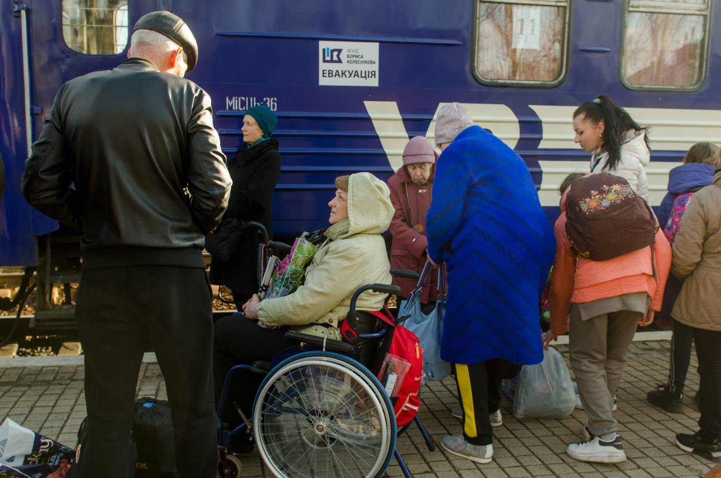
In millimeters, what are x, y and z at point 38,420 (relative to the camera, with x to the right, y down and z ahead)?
(-1853, 1041, 3676)

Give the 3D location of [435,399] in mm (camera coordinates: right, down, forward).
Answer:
(489, 1042, 4156)

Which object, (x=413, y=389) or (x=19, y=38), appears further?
(x=19, y=38)

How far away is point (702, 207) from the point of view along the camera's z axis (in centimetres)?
348

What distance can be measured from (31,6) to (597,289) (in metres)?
4.30

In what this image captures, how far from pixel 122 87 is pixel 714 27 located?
545cm

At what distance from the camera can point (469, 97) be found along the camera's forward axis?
5293mm

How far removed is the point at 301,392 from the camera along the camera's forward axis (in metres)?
2.90

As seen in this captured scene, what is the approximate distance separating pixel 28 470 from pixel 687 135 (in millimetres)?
5596

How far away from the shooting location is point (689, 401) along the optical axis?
4.22 metres

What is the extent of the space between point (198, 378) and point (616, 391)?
2.98 meters

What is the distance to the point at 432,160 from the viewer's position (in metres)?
4.45

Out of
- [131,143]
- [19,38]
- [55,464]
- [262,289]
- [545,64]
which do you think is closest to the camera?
[131,143]

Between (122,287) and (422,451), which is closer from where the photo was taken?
(122,287)

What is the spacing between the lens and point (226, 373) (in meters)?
3.12

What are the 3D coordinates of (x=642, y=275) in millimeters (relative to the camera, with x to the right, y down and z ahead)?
(1461, 188, 3307)

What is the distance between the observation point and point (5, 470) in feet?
8.36

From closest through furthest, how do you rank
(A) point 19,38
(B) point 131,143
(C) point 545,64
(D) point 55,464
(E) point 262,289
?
(B) point 131,143, (D) point 55,464, (E) point 262,289, (A) point 19,38, (C) point 545,64

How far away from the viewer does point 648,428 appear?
12.5 ft

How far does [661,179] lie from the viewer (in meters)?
5.72

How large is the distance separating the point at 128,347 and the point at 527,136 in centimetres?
403

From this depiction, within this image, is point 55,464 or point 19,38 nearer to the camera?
point 55,464

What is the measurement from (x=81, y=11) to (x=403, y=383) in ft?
12.1
